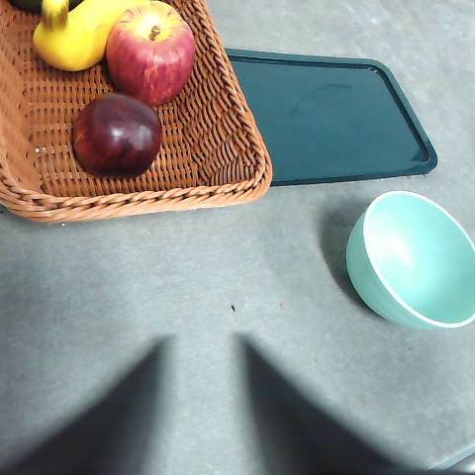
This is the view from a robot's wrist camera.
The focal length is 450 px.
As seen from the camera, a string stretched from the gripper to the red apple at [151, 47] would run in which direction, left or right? left
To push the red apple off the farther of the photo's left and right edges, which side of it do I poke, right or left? left
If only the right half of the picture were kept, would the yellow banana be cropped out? yes
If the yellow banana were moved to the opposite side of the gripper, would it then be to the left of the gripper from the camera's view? no
